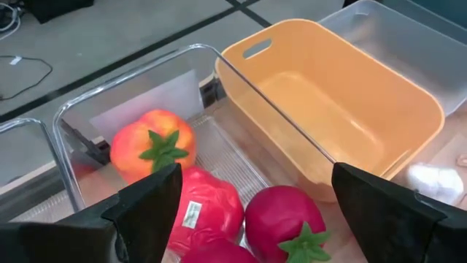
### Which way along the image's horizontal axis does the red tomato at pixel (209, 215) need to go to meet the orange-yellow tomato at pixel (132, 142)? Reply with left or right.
left

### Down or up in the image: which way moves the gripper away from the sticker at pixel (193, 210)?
up

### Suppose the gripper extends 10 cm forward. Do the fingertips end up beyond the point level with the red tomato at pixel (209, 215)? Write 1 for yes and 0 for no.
1

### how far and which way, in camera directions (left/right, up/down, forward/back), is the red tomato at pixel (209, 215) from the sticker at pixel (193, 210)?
right 1.3 cm / down 0.4 cm / back 0.1 cm

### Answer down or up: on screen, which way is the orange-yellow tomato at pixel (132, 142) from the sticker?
up

